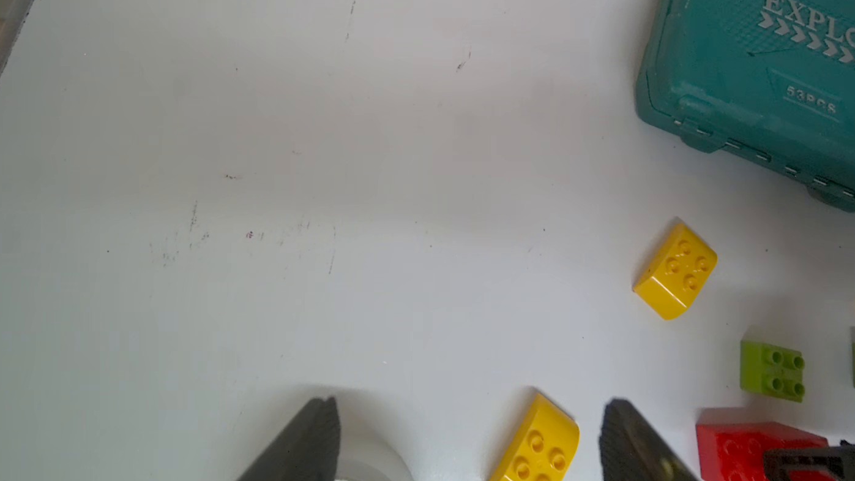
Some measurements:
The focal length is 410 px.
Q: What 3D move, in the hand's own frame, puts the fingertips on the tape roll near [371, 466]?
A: Left: 2.0 inches, down: 5.1 inches and forward: 2.7 inches.
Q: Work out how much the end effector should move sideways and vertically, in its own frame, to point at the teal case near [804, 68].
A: Right: 9.8 inches and up: 1.0 inches.
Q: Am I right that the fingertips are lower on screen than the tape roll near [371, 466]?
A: No.
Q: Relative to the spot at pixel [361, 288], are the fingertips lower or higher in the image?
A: Lower.
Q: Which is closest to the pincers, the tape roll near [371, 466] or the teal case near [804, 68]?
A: The tape roll.
